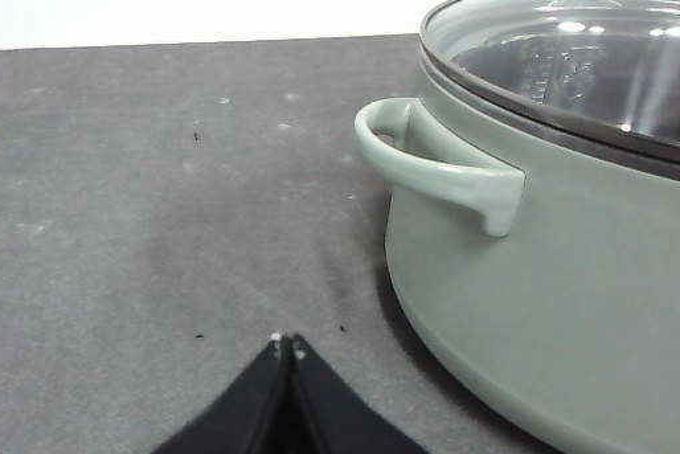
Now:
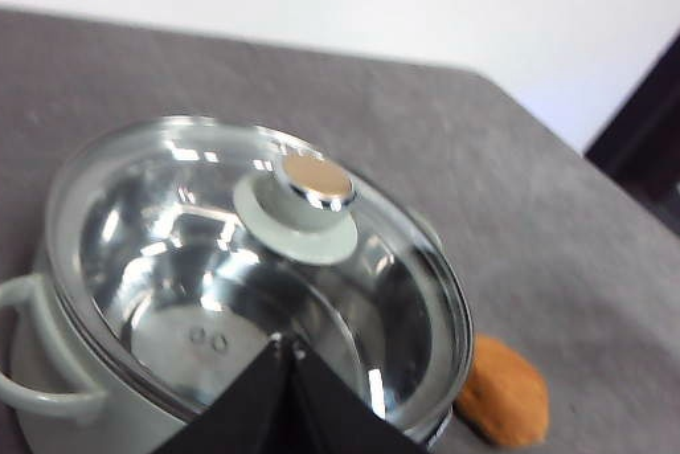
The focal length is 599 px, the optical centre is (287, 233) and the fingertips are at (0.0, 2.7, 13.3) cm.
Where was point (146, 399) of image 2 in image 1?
[594, 157]
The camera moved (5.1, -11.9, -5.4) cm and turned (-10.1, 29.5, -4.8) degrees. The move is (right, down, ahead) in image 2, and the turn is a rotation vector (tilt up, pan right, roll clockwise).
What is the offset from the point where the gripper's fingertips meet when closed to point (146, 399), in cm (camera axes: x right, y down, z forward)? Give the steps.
In image 1: (594, 157)
Lens distortion: small
With the camera's turn undone = (594, 157) rotated by (10.1, -29.5, 4.8) degrees = (275, 71)
Parallax in y = 71 − 399 = -328 px
Pixels from centre = 71 − 233 = -162 px
Depth = (focal length × move down − pixels from centre × move ahead) ÷ parallax = (599 × (-11.9) − (-162) × (-5.4)) ÷ (-328) = (-7128.1 − 874.8) ÷ (-328) = -8002.9 ÷ (-328) = 24.4 cm
Right of the camera = (x − centre x) × depth ÷ focal length = (146 − 287) × 24.4 ÷ 599 = -5.7 cm
Down from the camera = (y − centre y) × depth ÷ focal length = (399 − 233) × 24.4 ÷ 599 = 6.8 cm
From the fingertips = (right, down, depth) − fingertips = (-5.7, 6.8, 24.4) − (0.0, 2.7, 13.3) = (-5.7, 4.1, 11.1) cm
Is that point where the fingertips would close? no
